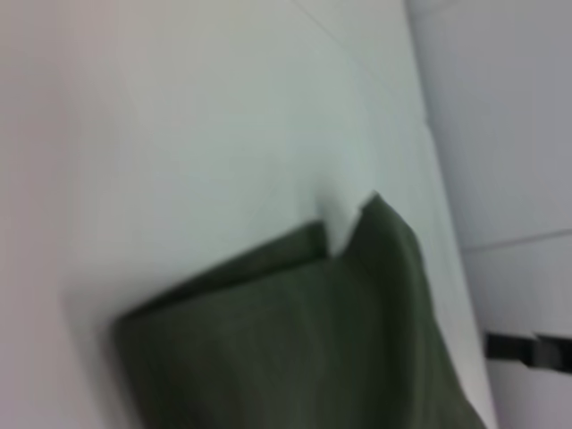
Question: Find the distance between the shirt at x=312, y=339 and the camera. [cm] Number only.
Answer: 30.1

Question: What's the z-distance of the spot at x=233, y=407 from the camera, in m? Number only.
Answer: 0.229

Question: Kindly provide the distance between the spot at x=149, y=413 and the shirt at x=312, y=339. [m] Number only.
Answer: 0.108

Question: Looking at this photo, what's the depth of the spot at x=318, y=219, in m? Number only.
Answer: 0.410

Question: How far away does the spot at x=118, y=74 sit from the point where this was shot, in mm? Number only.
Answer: 259

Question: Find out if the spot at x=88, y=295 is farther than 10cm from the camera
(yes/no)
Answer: Yes

